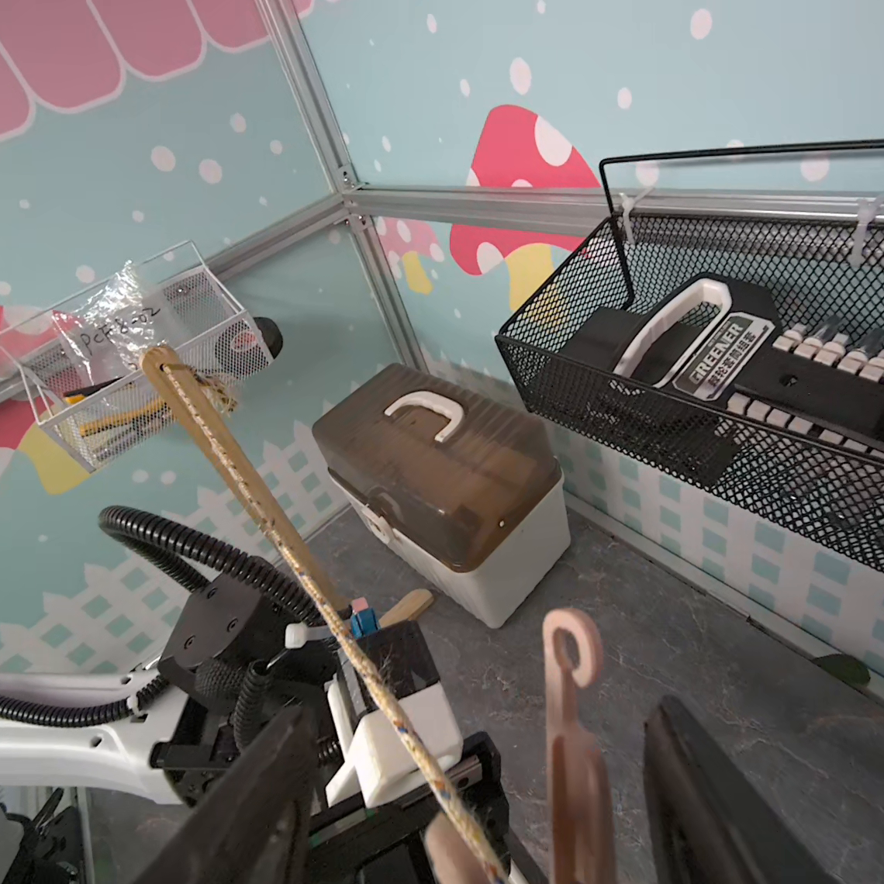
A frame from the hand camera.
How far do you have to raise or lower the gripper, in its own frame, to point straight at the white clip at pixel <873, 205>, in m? up: 0.072 m
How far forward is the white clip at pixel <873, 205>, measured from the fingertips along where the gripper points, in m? 0.273 m
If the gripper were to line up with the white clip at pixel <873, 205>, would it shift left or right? right
